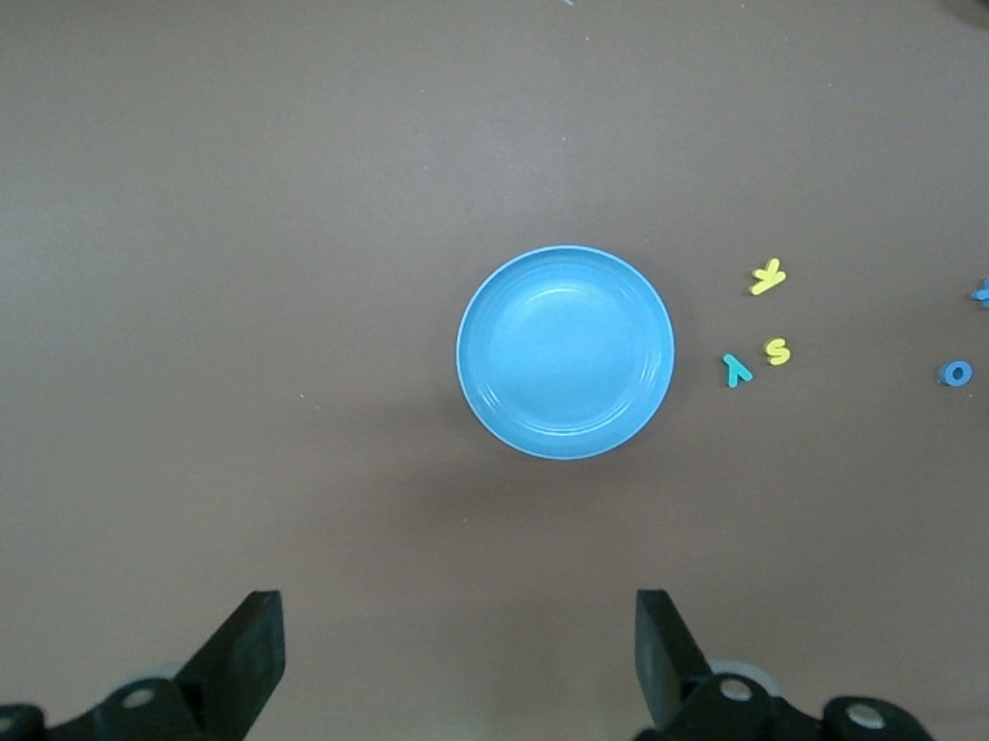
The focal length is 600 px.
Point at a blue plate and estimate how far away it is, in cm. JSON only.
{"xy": [564, 340], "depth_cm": 56.0}
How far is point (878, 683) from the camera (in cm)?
63.0
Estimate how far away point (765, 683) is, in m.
0.631
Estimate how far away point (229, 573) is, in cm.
61.8
